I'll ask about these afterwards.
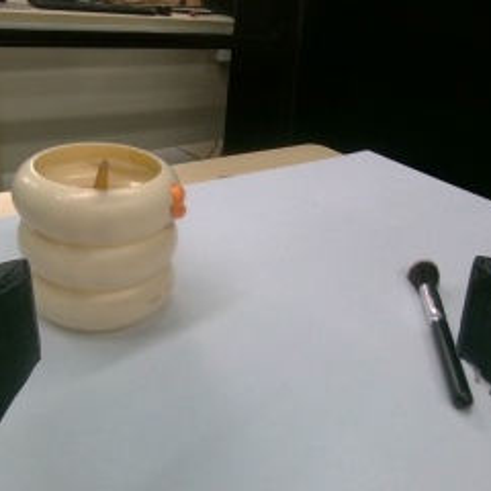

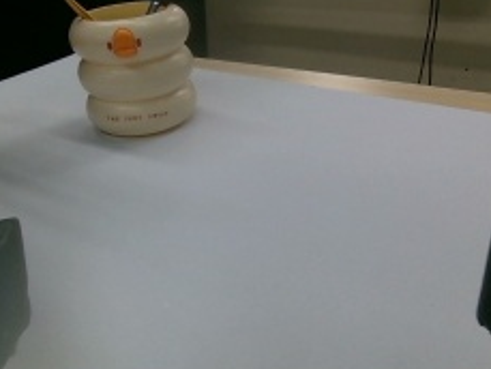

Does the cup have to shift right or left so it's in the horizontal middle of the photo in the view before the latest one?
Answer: Right.
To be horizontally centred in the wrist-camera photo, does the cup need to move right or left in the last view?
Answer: Right.
